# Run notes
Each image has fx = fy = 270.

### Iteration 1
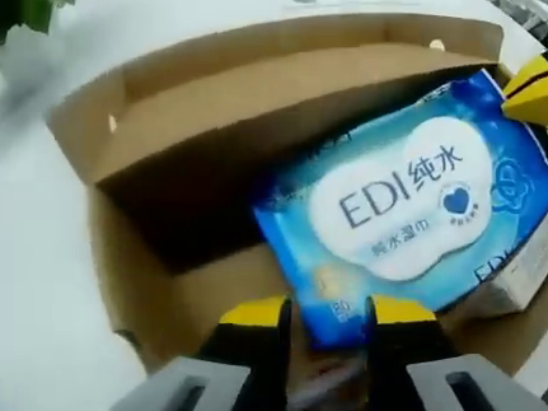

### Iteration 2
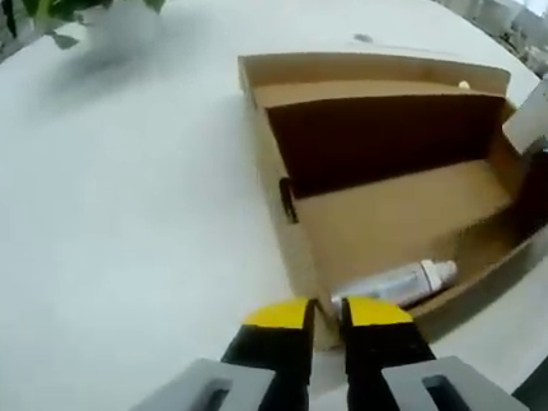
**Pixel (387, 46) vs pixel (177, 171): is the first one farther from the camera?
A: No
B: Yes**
B: Yes

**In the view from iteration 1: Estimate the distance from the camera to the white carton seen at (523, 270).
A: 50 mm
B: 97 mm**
B: 97 mm

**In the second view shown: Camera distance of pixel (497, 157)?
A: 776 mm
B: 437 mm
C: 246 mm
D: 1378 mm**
C: 246 mm

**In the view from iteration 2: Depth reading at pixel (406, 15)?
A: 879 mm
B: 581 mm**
B: 581 mm

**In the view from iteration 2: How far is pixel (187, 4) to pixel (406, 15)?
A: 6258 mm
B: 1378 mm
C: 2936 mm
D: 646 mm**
D: 646 mm

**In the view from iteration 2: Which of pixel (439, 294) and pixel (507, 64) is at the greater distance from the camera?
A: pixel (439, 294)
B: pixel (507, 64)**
B: pixel (507, 64)

